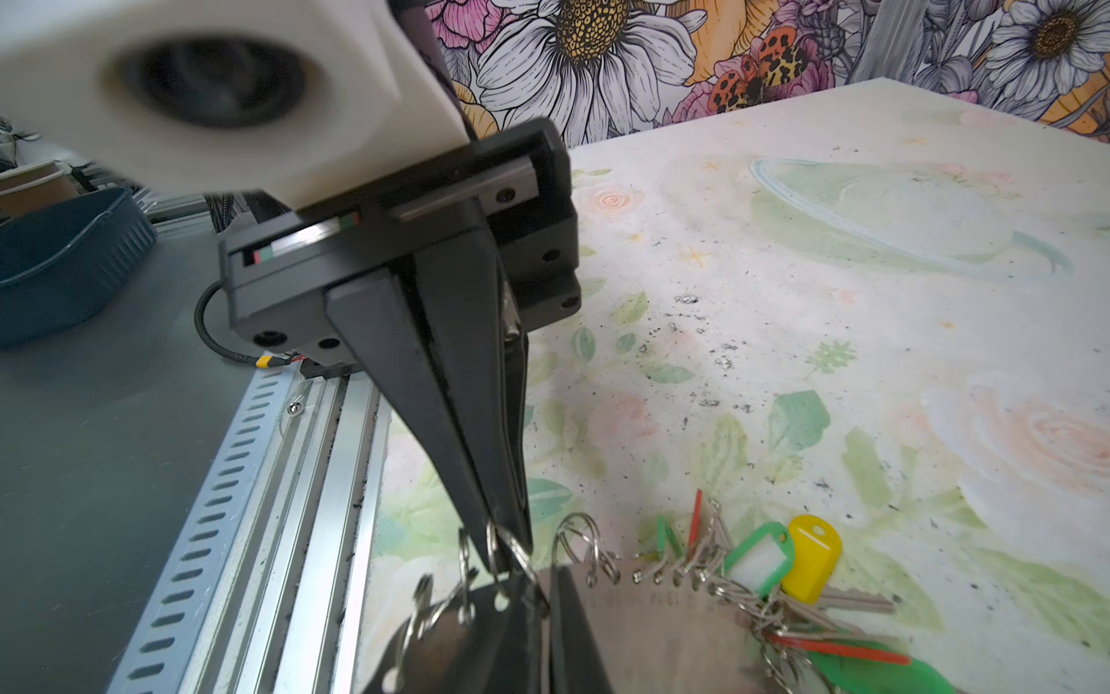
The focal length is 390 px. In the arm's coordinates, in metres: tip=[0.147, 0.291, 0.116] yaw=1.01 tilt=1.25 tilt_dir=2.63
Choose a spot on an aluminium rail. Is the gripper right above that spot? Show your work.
Aluminium rail: pixel (301, 480)
Spot straight below the gripper: (577, 674)
Error right in the picture ≈ -0.179 m
Error up in the picture ≈ 0.106 m
Picture right, in the arm's axes = (cos(yaw), sin(yaw)) = (cos(1.01), sin(1.01)) = (0.532, 0.847)
Picture up, in the arm's axes = (-sin(yaw), cos(yaw)) = (-0.847, 0.532)
Move = error right × picture right + error up × picture up = -0.179 × (0.532, 0.847) + 0.106 × (-0.847, 0.532) = (-0.185, -0.095) m
Target = tip + move = (0.147, 0.291) + (-0.185, -0.095) = (-0.038, 0.196) m
Distance to move = √((-0.185)² + (-0.095)²) = 0.208 m
Lined up (within 0.02 m)? 0.208 ≥ 0.02, so no
